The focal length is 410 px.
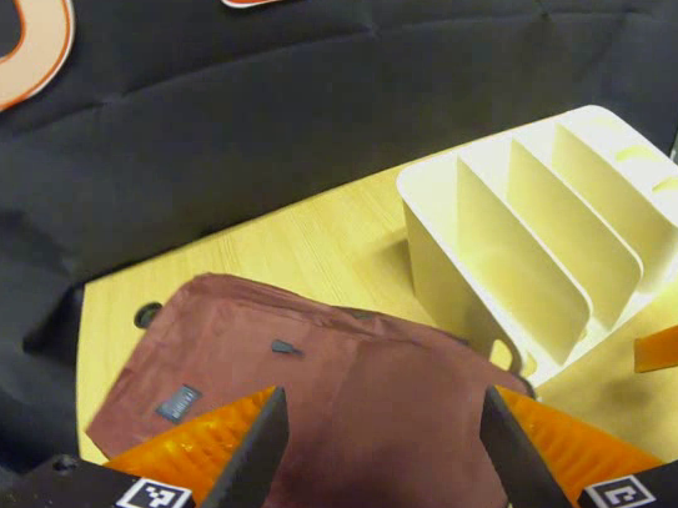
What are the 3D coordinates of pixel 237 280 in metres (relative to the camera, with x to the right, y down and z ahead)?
(-0.118, 0.035, 0.454)

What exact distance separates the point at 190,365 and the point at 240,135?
35.0 centimetres

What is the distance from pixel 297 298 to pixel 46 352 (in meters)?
0.474

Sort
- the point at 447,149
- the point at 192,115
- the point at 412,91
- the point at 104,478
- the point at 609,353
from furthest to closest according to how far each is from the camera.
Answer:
1. the point at 447,149
2. the point at 412,91
3. the point at 192,115
4. the point at 609,353
5. the point at 104,478

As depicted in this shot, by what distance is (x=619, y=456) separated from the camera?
0.077 metres

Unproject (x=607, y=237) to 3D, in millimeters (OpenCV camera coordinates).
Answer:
(279, -17, 350)

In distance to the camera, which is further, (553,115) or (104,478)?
(553,115)

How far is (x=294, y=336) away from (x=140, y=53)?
1.344 ft

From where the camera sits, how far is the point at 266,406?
0.133 metres

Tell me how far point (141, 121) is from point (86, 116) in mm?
76

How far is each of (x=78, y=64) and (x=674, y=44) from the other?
4.337ft

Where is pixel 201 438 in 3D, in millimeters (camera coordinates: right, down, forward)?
(-43, 65, 107)

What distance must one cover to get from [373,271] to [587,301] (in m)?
0.321

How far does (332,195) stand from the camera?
708mm

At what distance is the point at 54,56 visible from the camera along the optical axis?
31.5 cm

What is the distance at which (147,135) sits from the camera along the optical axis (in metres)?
0.465

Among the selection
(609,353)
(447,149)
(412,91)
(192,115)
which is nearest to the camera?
(609,353)

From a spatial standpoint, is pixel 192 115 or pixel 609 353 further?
pixel 192 115

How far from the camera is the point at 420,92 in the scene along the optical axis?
22.63 inches

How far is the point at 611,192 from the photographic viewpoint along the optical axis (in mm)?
407

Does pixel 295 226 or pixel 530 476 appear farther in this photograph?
pixel 295 226

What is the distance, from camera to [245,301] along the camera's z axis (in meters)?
0.442

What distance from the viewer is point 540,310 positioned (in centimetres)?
39.2
